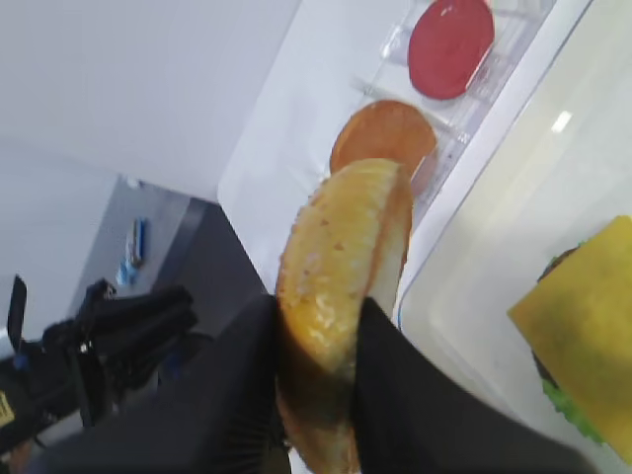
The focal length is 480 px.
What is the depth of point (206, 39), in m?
0.736
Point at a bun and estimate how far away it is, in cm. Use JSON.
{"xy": [343, 257], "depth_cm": 10.9}
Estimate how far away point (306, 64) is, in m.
0.693
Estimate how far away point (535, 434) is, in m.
0.063
